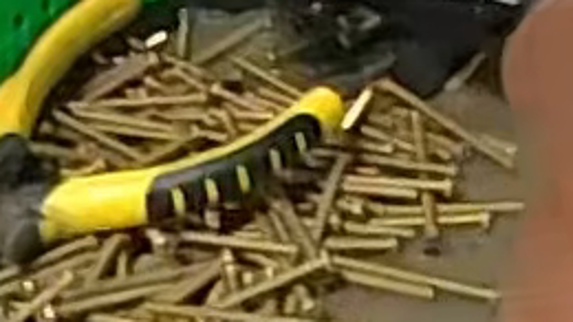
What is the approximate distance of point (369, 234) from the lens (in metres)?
0.379

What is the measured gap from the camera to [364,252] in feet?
1.224

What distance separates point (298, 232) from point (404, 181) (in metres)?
0.041

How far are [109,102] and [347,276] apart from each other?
99 mm

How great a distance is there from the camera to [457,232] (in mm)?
382

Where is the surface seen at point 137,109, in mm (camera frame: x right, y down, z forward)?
(-46, -16, 411)

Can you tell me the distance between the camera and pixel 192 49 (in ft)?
1.644

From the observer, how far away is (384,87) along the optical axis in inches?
17.02

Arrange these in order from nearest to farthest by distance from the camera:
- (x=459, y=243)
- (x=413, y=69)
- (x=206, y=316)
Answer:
(x=206, y=316), (x=459, y=243), (x=413, y=69)

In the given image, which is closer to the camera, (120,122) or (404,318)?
(404,318)

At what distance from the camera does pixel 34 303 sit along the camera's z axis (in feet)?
1.123

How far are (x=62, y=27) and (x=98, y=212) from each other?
73mm

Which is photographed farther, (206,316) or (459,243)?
(459,243)

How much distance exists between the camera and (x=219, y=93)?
41.9 cm

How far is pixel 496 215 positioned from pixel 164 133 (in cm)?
9.9

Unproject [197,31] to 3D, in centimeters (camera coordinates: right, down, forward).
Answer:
(-3.3, -4.9, 50.5)

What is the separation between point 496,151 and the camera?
1.349ft

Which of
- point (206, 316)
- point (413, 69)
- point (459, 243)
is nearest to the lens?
point (206, 316)

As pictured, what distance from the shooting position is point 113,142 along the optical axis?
39.9cm

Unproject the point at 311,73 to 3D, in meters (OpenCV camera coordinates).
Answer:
(0.009, -0.030, 0.461)

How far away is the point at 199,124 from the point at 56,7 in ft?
0.191

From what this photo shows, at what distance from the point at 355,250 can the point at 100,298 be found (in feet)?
0.240

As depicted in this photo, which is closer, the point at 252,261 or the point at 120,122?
the point at 252,261
